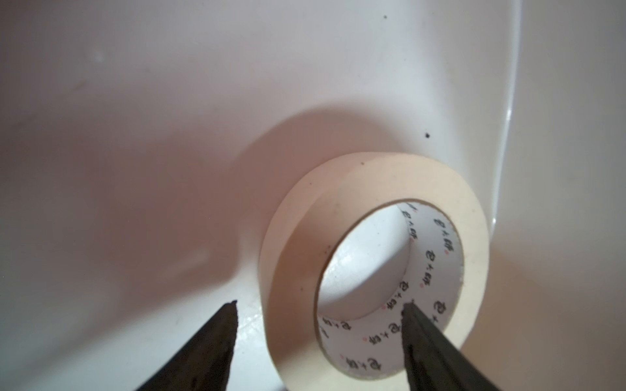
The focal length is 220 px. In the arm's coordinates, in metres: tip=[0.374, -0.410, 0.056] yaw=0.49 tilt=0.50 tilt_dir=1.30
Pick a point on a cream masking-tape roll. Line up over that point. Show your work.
Cream masking-tape roll: at (453, 264)
Spot straight below the gripper: (316, 313)
Offset right in the image ≈ 0.073 m
Offset up in the image ≈ 0.012 m
Image right, in the arm's axes = (cos(yaw), sin(yaw)) = (cos(0.49), sin(0.49)) = (0.882, 0.471)
Image up, in the arm's axes = (-sin(yaw), cos(yaw)) = (-0.471, 0.882)
Move = offset right · image right + offset up · image up = 0.073 · (0.882, 0.471) + 0.012 · (-0.471, 0.882) = (0.059, 0.045) m
Goal = tip + move = (0.374, -0.410) + (0.059, 0.045) = (0.433, -0.365) m
Length of the move = √(0.059² + 0.045²) = 0.074 m
Already lined up (within 0.02 m)? 0.074 ≥ 0.02, so no
